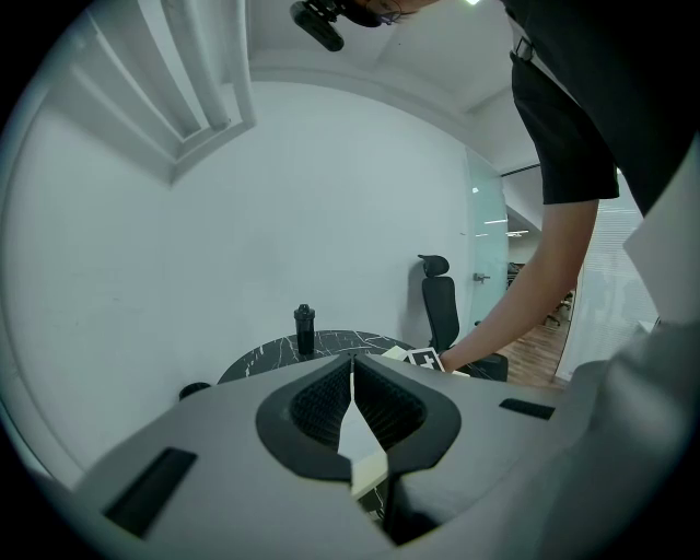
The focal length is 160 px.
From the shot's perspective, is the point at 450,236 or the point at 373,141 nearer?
the point at 373,141

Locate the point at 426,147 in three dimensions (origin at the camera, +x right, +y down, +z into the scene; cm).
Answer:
(67.6, -122.1, 121.2)

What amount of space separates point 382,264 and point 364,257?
14.1 cm

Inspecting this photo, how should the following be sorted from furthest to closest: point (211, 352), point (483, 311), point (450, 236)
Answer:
point (483, 311) > point (450, 236) > point (211, 352)

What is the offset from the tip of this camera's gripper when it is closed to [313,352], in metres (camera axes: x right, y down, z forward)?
(-0.188, 0.284, 0.594)

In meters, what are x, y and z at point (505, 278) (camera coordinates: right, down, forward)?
(2.099, -0.006, 1.784)

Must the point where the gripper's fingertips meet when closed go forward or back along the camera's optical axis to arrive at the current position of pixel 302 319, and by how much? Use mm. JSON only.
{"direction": "forward", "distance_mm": 522}

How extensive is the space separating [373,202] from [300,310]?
871 mm

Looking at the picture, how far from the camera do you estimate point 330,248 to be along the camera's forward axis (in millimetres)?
1021

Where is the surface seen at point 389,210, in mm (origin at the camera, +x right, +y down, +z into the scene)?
(269, -497, 1132)

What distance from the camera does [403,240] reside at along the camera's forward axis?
118.7 centimetres

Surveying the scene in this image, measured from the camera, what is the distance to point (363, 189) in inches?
41.56

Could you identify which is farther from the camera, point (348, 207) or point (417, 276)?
point (417, 276)

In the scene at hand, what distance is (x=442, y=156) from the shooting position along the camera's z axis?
127.7 centimetres

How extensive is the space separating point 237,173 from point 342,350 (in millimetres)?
1188

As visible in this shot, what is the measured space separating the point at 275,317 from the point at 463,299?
1.667 meters

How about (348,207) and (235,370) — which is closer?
(235,370)

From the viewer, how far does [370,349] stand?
74.2 cm

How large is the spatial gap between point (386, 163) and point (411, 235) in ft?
1.948

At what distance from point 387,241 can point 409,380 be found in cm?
114.2

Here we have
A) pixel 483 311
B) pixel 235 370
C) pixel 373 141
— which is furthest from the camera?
pixel 483 311

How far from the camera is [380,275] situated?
1147 millimetres

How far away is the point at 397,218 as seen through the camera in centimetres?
115.8

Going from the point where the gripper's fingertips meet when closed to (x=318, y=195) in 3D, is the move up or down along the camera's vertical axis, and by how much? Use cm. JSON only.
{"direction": "up", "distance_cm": 58.2}

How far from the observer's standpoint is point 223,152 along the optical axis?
0.738 meters

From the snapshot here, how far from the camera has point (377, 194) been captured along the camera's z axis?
109.3 cm

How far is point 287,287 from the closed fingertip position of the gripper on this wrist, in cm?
93.5
